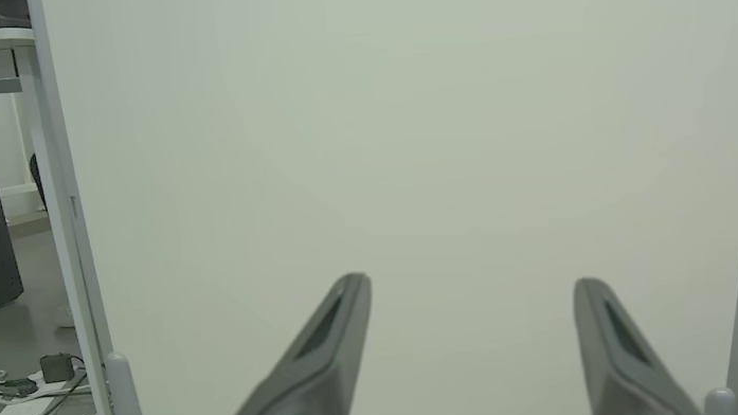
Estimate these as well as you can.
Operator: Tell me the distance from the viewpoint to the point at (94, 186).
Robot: About 88.4 centimeters
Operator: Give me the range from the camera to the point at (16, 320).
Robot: About 198.5 centimeters
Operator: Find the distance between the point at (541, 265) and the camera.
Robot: About 67.0 centimeters
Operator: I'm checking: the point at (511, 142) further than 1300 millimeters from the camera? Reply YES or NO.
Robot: NO
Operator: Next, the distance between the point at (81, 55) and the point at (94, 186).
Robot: About 18.9 centimeters
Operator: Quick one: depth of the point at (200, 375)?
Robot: About 90.0 centimeters
